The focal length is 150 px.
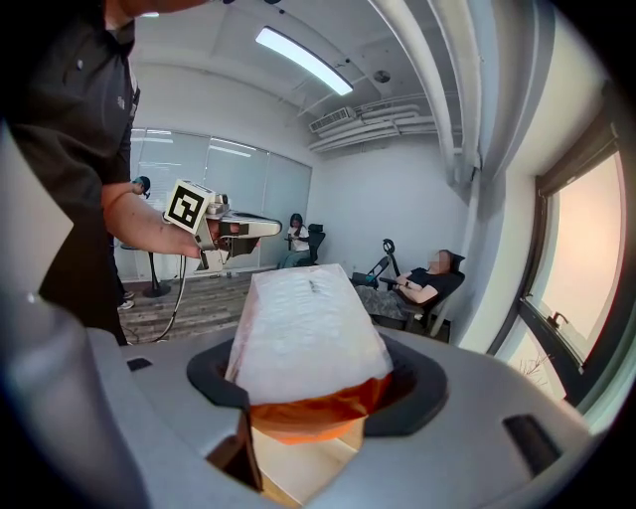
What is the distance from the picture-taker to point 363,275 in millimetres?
2268

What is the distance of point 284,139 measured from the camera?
2.577m

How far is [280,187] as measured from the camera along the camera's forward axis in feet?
9.455

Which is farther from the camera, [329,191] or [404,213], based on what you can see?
[329,191]

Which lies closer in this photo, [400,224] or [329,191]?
[400,224]

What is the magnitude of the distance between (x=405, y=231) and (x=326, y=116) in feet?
7.513

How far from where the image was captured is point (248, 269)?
286.8 cm

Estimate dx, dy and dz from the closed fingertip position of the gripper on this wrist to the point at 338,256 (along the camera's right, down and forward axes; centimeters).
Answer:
(45.0, 0.9, 305.8)

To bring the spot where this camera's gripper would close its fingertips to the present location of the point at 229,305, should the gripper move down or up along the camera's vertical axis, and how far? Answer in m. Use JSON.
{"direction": "down", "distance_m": 0.606}

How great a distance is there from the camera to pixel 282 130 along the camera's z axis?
97.81 inches

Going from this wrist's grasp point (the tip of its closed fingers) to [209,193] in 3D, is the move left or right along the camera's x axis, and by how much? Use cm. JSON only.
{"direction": "left", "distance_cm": 15.6}

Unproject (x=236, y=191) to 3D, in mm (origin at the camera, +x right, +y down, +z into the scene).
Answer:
(-1444, -1114, 2369)

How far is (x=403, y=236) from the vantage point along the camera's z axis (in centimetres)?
214.8

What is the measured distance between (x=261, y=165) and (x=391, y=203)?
7.929 feet

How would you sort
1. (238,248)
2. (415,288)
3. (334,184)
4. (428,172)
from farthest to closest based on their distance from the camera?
(334,184) > (428,172) > (415,288) > (238,248)

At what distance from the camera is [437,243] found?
1.792 m

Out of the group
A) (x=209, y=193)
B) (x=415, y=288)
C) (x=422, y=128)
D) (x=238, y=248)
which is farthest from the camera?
(x=422, y=128)

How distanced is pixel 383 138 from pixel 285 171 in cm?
197.7

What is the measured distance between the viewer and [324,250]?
3432 millimetres

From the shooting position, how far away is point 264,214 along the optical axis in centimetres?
283.6

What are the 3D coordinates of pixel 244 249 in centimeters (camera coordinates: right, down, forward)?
(-14.8, -1.0, 29.0)

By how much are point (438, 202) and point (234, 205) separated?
129.13 inches

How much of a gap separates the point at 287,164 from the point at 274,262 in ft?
6.966

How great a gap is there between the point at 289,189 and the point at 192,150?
1956 mm

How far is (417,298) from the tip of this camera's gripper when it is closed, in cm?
132.3

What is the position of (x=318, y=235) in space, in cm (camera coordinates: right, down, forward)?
(2.0, -37.7, 296.6)

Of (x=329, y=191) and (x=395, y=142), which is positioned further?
(x=329, y=191)
